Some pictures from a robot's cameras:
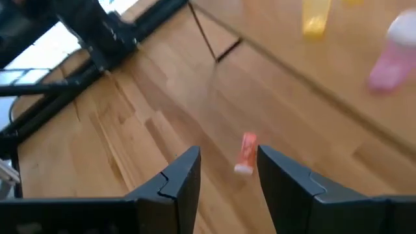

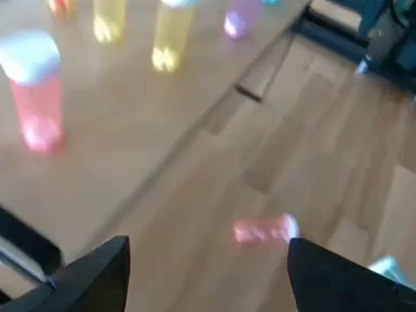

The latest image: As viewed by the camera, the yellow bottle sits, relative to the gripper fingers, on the left.
